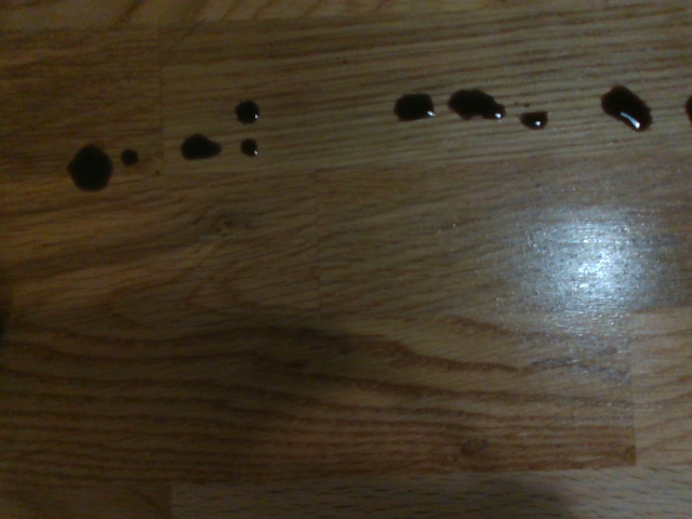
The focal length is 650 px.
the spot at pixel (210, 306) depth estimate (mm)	202
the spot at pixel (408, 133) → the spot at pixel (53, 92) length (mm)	110
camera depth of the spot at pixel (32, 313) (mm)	202
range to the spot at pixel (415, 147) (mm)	203
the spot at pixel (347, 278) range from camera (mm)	202
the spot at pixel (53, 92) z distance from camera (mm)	205
